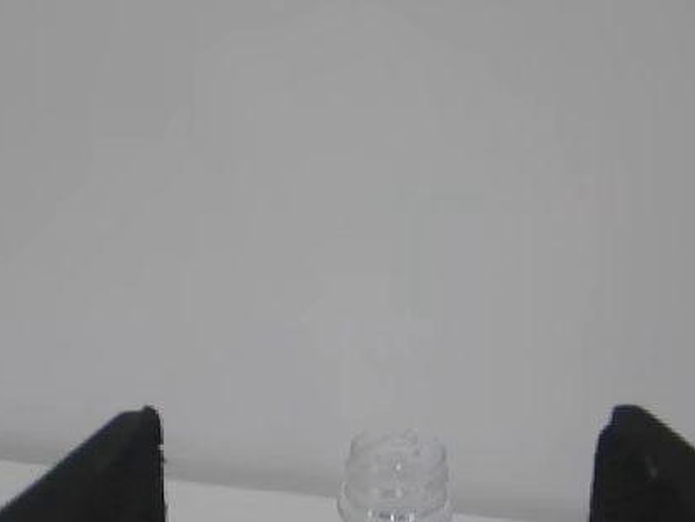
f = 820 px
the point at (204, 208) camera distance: 474 millimetres
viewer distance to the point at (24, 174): 482 millimetres
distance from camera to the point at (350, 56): 430 millimetres
